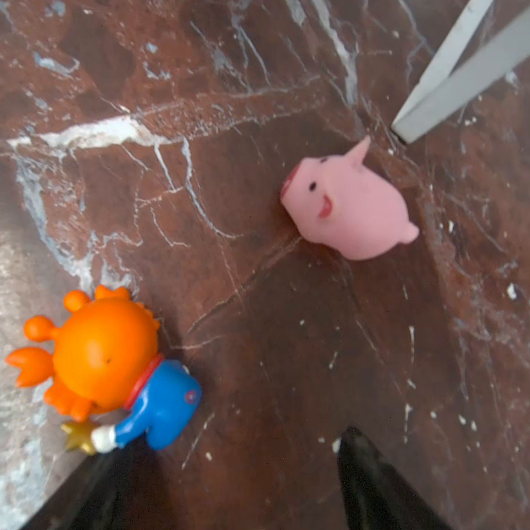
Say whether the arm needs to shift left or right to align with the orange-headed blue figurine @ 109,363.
left
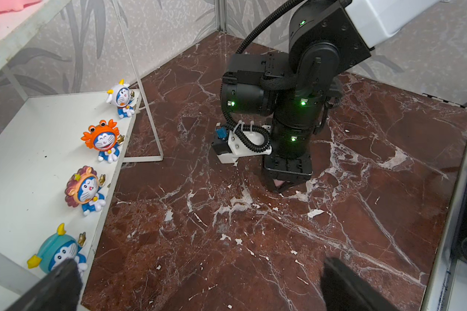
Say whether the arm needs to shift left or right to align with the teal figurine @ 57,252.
left
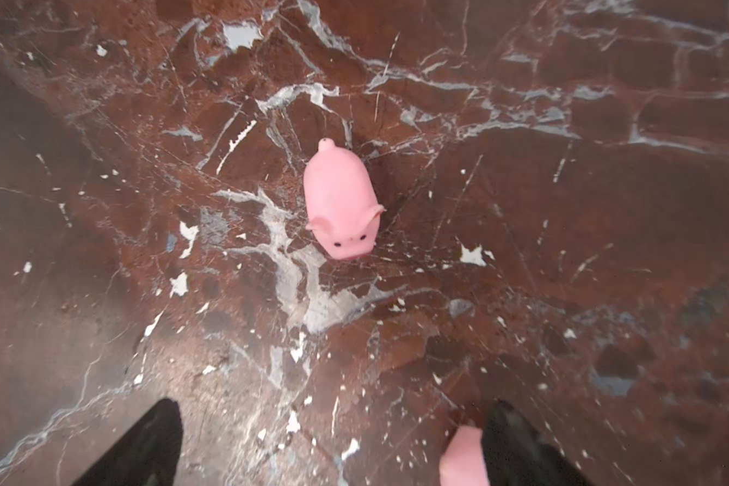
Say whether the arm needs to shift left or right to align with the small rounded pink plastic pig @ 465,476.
right
